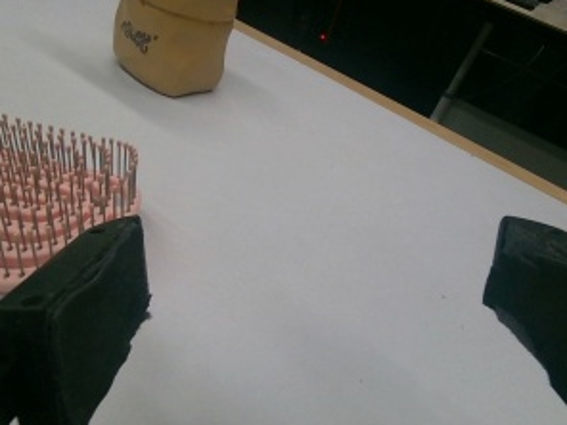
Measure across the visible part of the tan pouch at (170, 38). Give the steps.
True span ≈ 8.5 cm
Edge pixels: (113, 38), (228, 38)
Span in pixels = 228 - 113 = 115 px
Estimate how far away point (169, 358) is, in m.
0.15
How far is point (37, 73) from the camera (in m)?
0.27
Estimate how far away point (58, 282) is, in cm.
6.6
